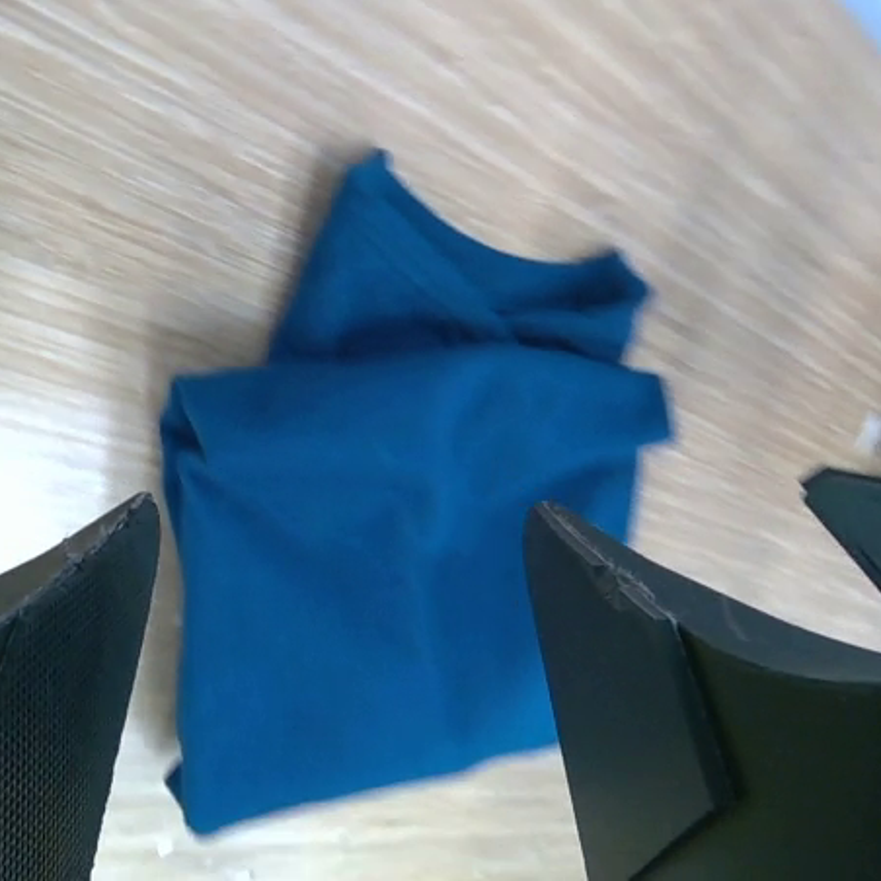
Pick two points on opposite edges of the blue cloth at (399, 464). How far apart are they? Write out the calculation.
Physical size ≈ 23.3 cm
Endpoints: (273, 809), (481, 243)
Size in the image = √((481 − 273)² + (809 − 243)²) = 603 px
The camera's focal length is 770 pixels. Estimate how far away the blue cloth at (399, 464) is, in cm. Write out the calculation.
Distance = focal length × physical size ÷ size in the image = 770 × 23.3 ÷ 603 = 29.8 cm
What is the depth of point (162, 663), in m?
0.29
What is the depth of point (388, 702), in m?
0.29
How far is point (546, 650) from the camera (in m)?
0.13
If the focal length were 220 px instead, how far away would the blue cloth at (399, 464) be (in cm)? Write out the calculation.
Distance = focal length × physical size ÷ size in the image = 220 × 23.3 ÷ 603 = 8.5 cm
